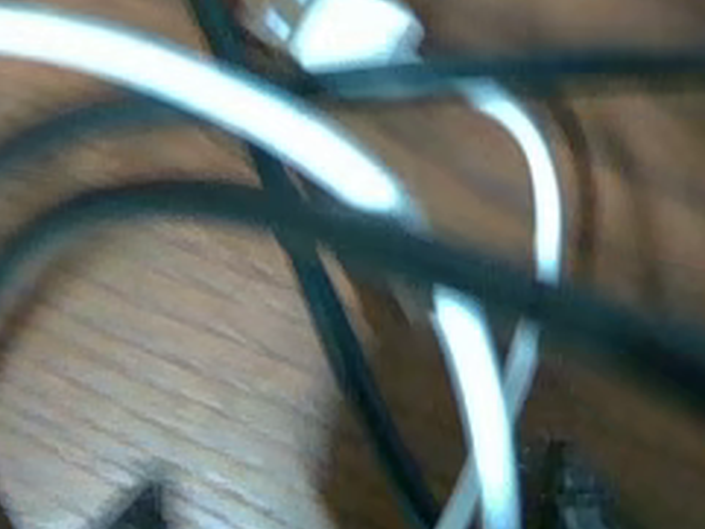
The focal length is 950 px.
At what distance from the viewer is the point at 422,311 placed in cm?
13.9

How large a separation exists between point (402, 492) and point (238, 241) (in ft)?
0.14

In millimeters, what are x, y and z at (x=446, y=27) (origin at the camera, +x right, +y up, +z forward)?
(15, 37, 148)

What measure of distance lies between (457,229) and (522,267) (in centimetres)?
1.1

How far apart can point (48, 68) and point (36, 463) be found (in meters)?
0.06

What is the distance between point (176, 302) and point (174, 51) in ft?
0.13

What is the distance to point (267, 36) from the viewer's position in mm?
150

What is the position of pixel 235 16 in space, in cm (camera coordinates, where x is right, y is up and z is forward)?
(-1.9, 4.0, 15.1)

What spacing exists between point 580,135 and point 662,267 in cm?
2.3

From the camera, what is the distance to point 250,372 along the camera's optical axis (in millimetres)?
140

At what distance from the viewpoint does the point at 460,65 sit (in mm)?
145

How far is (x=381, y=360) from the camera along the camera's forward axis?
5.46 inches

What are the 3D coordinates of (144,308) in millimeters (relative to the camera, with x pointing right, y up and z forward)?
(-31, -7, 143)

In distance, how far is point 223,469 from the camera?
138 millimetres

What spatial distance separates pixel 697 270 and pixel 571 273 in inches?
0.70

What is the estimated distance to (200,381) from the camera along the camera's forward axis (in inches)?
5.53

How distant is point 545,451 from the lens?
13.4 cm

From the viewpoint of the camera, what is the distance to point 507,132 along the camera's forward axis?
0.14 metres
